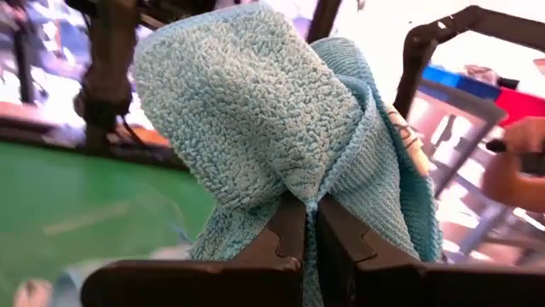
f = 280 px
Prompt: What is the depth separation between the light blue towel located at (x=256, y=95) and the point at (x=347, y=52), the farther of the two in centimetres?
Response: 2.5 cm.

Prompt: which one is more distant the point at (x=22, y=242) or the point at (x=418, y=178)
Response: The point at (x=22, y=242).

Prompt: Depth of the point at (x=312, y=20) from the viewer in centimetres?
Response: 49.6 cm.

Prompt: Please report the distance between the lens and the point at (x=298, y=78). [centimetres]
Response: 10.2 cm.

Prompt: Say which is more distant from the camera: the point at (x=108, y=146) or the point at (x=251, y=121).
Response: The point at (x=108, y=146).

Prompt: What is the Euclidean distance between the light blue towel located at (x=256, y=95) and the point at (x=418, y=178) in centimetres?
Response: 7.2 cm.

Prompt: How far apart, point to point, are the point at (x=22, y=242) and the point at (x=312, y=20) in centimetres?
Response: 54.8 cm.

